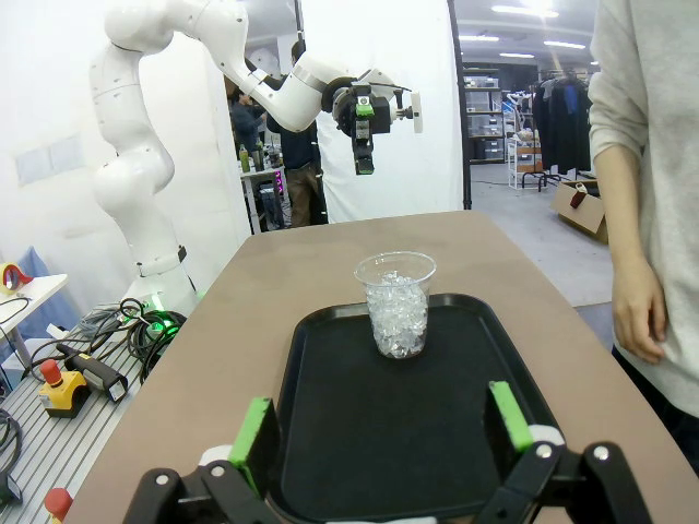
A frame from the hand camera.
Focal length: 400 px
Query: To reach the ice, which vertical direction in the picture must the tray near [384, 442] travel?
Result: up
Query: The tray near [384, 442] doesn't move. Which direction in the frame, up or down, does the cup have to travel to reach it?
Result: down
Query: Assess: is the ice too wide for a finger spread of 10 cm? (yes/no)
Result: no
